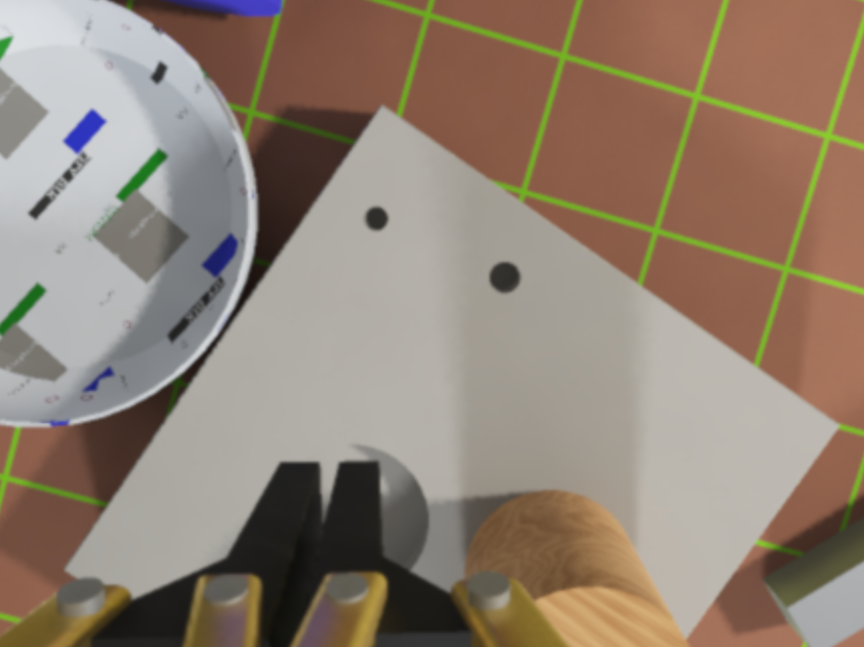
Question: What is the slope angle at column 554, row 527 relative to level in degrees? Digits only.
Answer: 90

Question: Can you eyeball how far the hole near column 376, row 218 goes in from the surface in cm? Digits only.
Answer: 0.8

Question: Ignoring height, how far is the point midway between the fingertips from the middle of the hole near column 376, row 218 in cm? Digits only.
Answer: 4.2

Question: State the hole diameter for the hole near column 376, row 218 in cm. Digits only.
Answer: 0.6

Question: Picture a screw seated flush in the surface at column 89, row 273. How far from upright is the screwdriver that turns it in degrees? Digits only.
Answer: 0

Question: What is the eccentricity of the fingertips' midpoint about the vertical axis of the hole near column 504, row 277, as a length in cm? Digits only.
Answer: 4.3

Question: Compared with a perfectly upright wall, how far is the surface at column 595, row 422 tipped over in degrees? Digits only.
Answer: 90

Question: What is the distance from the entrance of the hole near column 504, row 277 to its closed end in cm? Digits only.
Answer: 1.0

